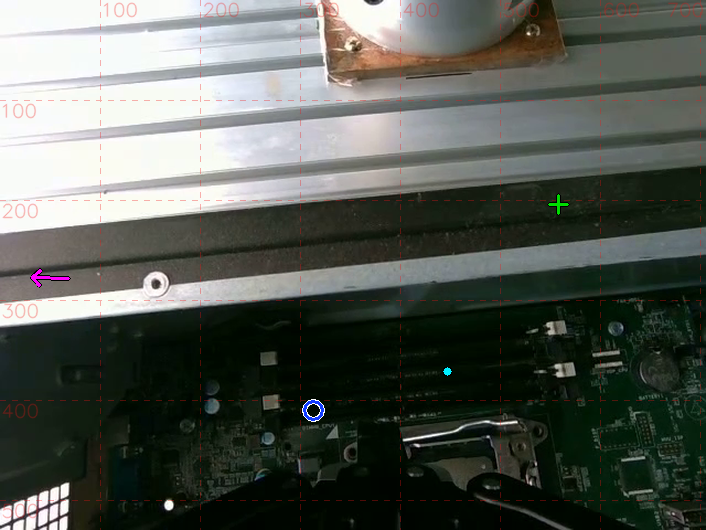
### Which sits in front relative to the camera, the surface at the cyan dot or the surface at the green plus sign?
the surface at the green plus sign

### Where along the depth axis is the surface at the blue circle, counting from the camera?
about 22.1cm

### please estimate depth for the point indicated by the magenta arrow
about 8.4cm

